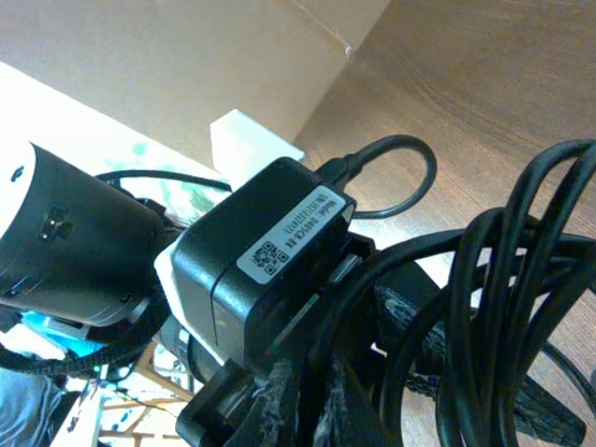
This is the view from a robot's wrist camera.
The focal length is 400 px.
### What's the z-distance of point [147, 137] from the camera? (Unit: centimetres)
91.3 centimetres.

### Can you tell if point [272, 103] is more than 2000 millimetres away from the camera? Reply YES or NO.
NO.

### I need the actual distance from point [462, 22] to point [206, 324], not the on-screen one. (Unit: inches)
26.1 inches.

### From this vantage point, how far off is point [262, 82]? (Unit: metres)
0.894 metres.

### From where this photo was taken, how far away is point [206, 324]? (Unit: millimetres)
117 millimetres.

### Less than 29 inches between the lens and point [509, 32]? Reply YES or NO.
YES.

